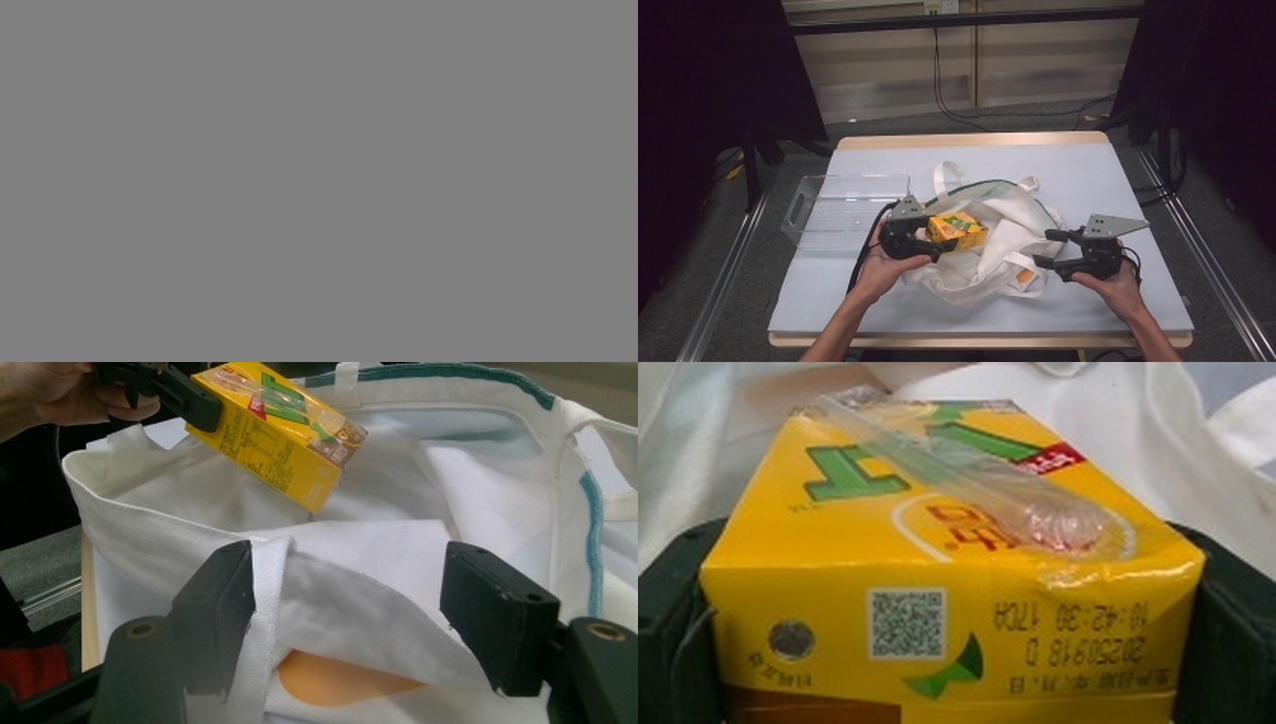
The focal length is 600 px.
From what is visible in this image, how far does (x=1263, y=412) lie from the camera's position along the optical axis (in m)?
0.185

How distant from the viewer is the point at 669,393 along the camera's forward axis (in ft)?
0.516

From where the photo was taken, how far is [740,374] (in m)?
0.194

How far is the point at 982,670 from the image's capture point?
73mm

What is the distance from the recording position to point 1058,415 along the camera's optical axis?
262mm

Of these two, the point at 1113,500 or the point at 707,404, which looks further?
the point at 707,404

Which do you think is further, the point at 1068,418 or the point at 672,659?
the point at 1068,418

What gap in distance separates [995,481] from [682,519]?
0.357 feet

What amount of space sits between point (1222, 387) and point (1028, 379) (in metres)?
0.133

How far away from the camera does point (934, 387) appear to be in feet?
0.785

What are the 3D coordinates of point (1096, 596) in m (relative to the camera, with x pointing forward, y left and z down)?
(0.071, -0.016, 0.006)

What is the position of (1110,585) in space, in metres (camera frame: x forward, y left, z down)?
(0.070, -0.017, 0.005)

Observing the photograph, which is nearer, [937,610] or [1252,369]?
[937,610]

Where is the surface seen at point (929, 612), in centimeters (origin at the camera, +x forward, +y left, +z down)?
(6.9, 0.3, 0.8)

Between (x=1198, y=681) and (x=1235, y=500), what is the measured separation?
0.143 meters

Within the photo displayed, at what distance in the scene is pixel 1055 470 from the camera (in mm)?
103

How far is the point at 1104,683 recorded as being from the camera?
0.076 m

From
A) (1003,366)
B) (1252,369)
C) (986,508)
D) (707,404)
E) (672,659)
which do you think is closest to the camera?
(672,659)

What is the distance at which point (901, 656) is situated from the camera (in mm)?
72

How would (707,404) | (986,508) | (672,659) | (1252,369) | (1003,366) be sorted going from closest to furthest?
1. (672,659)
2. (986,508)
3. (707,404)
4. (1003,366)
5. (1252,369)

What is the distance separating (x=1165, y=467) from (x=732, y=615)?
0.694ft

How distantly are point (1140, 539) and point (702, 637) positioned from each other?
0.179 feet
